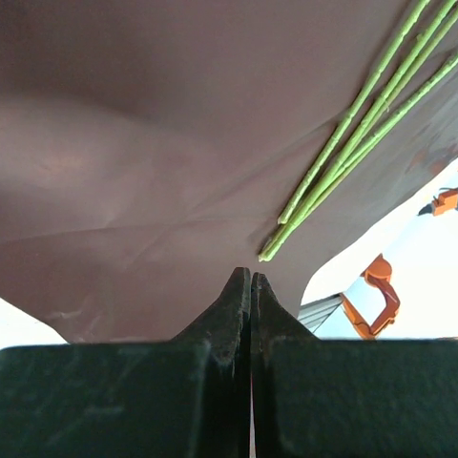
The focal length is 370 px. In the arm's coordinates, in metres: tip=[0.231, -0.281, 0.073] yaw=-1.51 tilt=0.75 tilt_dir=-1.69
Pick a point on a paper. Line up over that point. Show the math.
Paper: pixel (117, 143)
Where the gripper would land: (164, 191)
Offset right in the image ≈ -0.012 m
Offset up in the image ≈ 0.038 m
Image right, in the arm's axes = (cos(yaw), sin(yaw)) = (cos(-1.51), sin(-1.51)) = (0.061, -0.998)
Image up, in the arm's axes = (-sin(yaw), cos(yaw)) = (0.998, 0.061)
Move = offset right × image right + offset up × image up = -0.012 × (0.061, -0.998) + 0.038 × (0.998, 0.061) = (0.037, 0.014) m
New position = tip + move = (0.231, -0.281) + (0.037, 0.014) = (0.268, -0.267) m
Distance to move = √(0.037² + 0.014²) = 0.040 m
Lined up to begin with (within 0.02 m)? 0.040 ≥ 0.02, so no
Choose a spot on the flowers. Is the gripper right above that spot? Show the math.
Flowers: pixel (299, 210)
Where the gripper would land: (164, 191)
Offset right in the image ≈ 0.094 m
Offset up in the image ≈ -0.095 m
Image right, in the arm's axes = (cos(yaw), sin(yaw)) = (cos(-1.51), sin(-1.51)) = (0.061, -0.998)
Image up, in the arm's axes = (-sin(yaw), cos(yaw)) = (0.998, 0.061)
Move = offset right × image right + offset up × image up = 0.094 × (0.061, -0.998) + (-0.095) × (0.998, 0.061) = (-0.089, -0.100) m
New position = tip + move = (0.231, -0.281) + (-0.089, -0.100) = (0.142, -0.381) m
Distance to move = √((-0.089)² + (-0.100)²) = 0.134 m
Lined up (within 0.02 m)? 0.134 ≥ 0.02, so no
